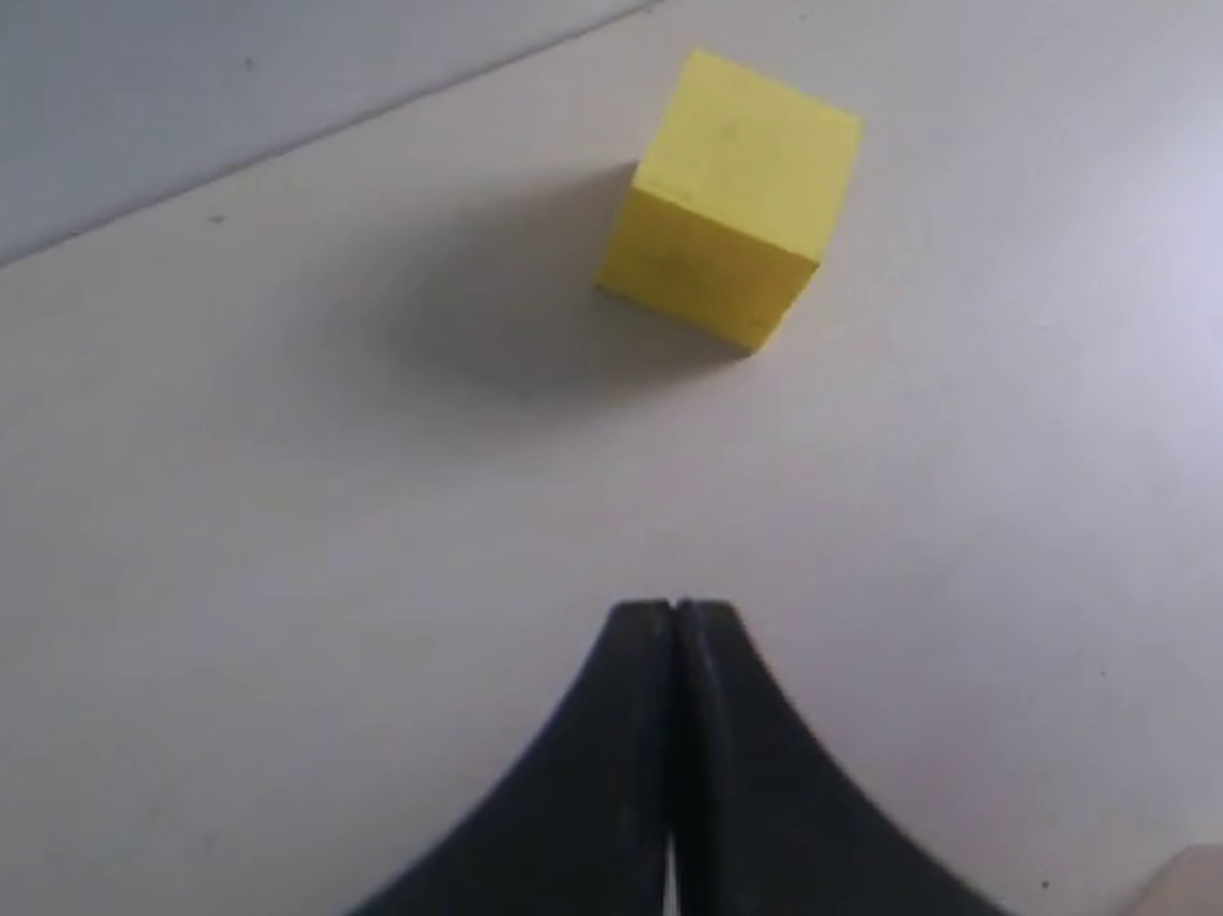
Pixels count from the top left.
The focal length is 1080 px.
**Question:** What's the depth of the yellow cube in this frame?
**Answer:** Looks like 0.301 meters.

**Question:** Any idea how wide the yellow cube is?
**Answer:** That'd be about 0.057 meters.

**Question:** What size is the yellow cube along its longest edge?
**Answer:** It measures roughly 0.080 meters.

